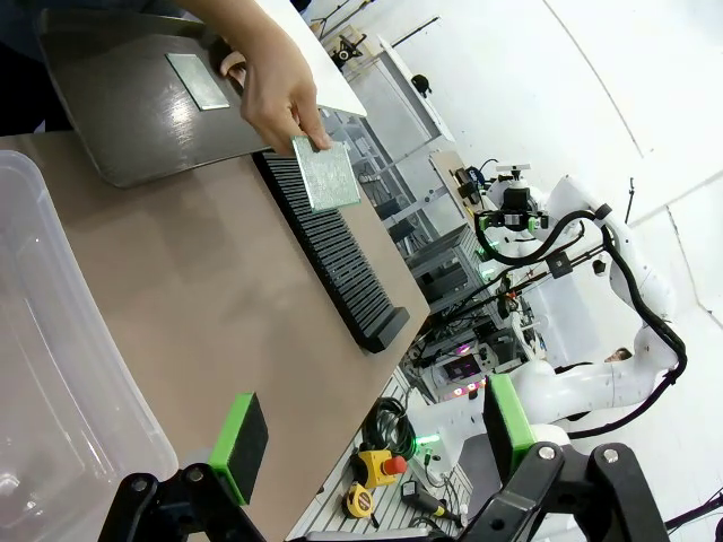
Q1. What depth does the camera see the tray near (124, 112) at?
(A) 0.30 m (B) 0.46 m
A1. (B)

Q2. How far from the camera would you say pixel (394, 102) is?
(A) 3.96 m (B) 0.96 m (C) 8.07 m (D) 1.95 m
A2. (A)

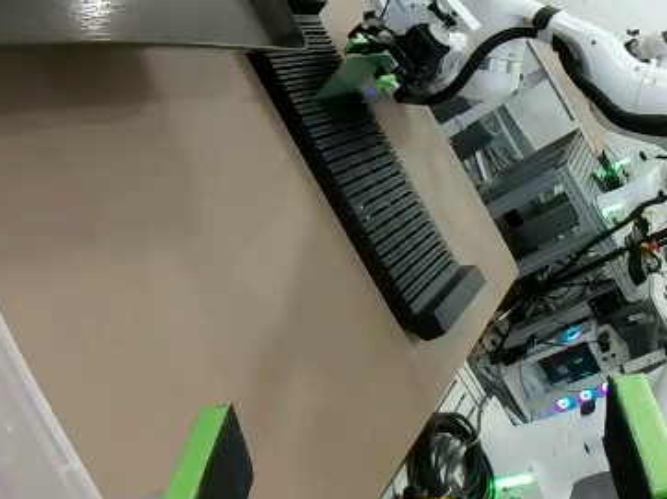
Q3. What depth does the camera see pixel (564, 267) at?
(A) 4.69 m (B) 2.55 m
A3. (B)

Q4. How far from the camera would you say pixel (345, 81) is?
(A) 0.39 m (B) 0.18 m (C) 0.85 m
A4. (C)

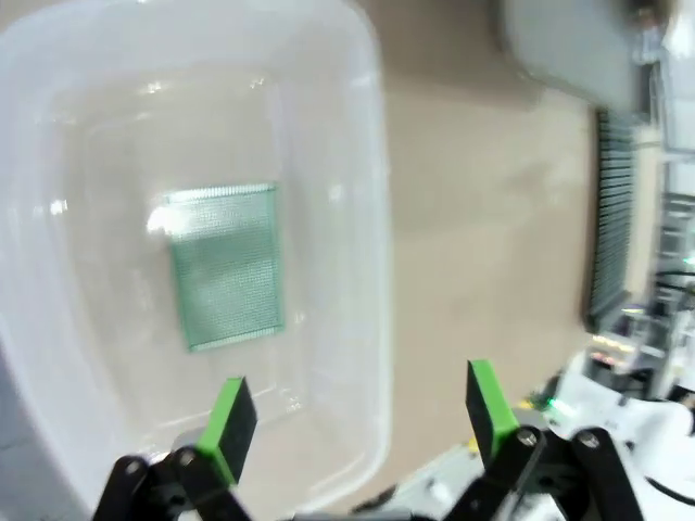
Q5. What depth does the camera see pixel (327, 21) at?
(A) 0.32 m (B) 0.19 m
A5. (B)

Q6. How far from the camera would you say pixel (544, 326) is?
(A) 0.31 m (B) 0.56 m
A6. (B)

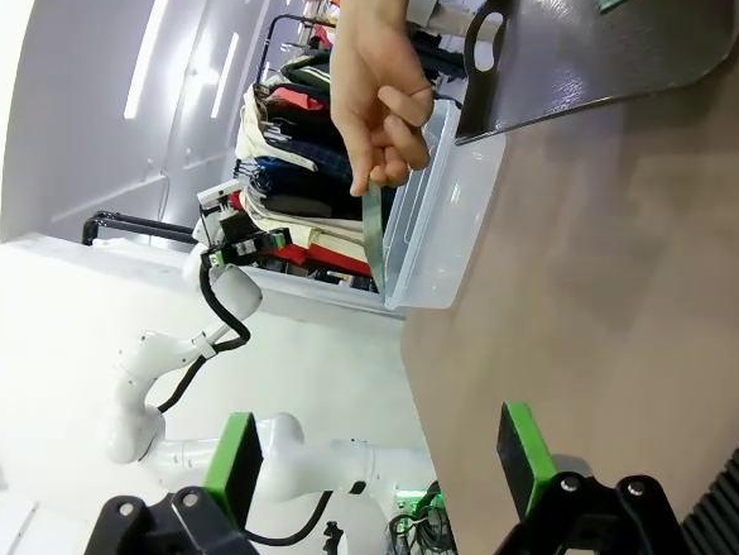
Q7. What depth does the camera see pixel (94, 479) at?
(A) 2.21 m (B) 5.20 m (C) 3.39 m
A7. (A)

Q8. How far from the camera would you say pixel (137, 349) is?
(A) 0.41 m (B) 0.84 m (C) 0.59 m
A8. (B)

